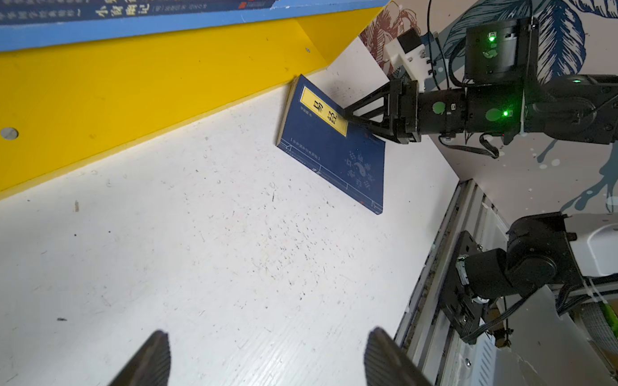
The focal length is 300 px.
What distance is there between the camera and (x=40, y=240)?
0.608 feet

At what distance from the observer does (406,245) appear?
481 mm

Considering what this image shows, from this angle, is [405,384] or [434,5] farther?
[434,5]

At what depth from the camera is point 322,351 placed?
30.8 cm

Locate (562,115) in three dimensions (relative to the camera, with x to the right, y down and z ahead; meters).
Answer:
(0.261, -0.078, 0.352)

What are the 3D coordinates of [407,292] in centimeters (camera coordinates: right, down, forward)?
(12.7, 12.3, 43.7)

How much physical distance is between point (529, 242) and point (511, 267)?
0.130ft

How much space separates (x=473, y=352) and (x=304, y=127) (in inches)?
14.73

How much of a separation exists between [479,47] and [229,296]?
373 mm

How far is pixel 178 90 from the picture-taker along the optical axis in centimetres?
29.3

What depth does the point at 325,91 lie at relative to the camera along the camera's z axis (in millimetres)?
511

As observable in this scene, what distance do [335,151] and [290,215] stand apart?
0.437 ft

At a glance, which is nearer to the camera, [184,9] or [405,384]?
[405,384]

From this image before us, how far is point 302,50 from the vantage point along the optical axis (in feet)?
1.61

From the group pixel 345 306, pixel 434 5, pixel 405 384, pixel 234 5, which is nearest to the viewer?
pixel 405 384

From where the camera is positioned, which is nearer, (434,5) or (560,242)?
(560,242)

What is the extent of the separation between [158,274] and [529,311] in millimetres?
694

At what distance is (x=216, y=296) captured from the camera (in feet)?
0.84

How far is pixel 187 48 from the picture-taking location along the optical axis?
1.059 ft

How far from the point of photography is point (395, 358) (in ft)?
0.28

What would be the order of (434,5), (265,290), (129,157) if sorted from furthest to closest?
1. (434,5)
2. (265,290)
3. (129,157)

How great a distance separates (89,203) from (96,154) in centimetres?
3.7

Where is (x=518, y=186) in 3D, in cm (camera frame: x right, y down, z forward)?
(45.5, -1.7, 74.1)
